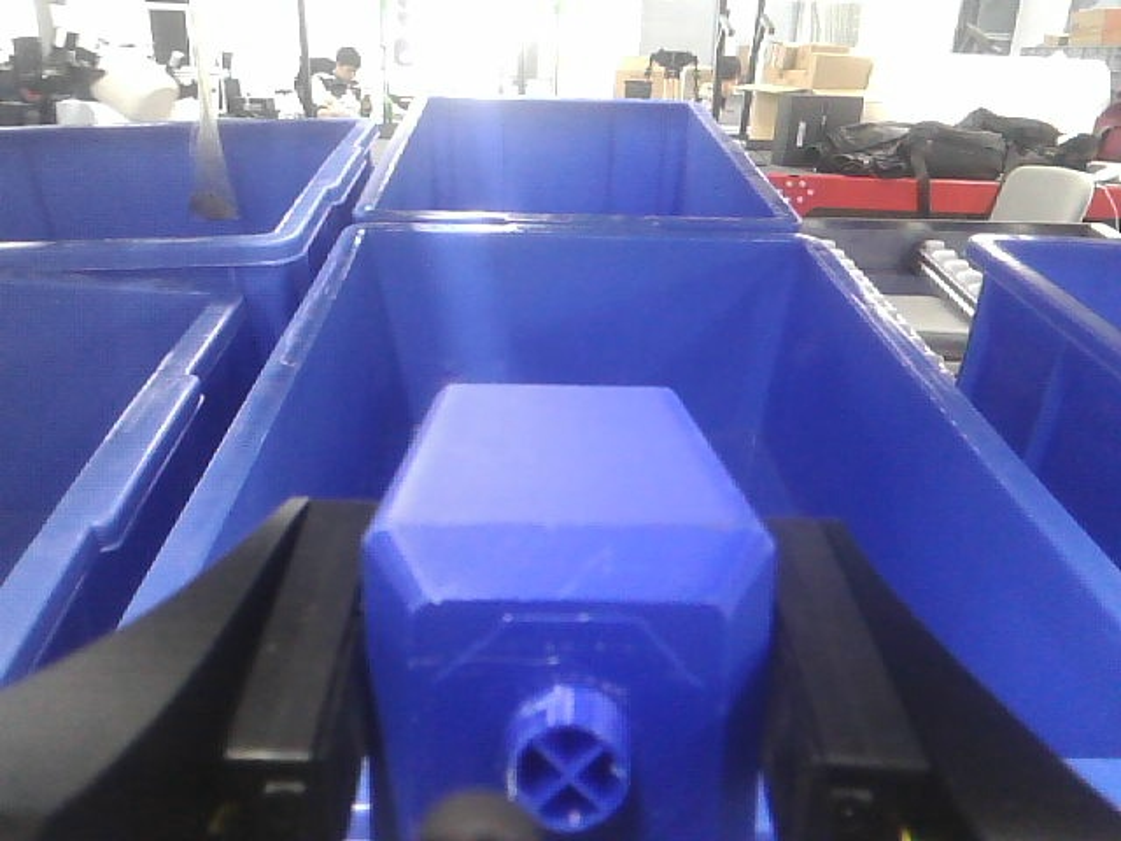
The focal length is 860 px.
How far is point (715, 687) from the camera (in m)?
0.084
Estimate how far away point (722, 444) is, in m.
0.683
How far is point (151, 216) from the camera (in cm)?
82.9
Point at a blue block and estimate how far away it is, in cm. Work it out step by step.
Position in the image: (561, 508)
Edges: (365, 607), (773, 617)
Size in the image = √((773 − 365)² + (617 − 607)²) = 408 px
Physical size ≈ 4.2 cm
Depth = focal length × physical size / size in the image = 860 × 4.2 / 408 = 8.9 cm
